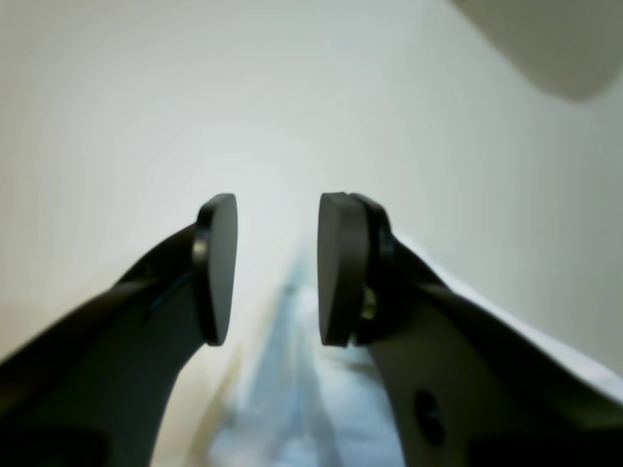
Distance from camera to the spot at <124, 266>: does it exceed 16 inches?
No
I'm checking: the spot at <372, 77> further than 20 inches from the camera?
No
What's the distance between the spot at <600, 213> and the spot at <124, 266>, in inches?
13.0 inches
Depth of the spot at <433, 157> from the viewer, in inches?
10.4 inches
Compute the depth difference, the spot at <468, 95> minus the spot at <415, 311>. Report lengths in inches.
8.5 inches
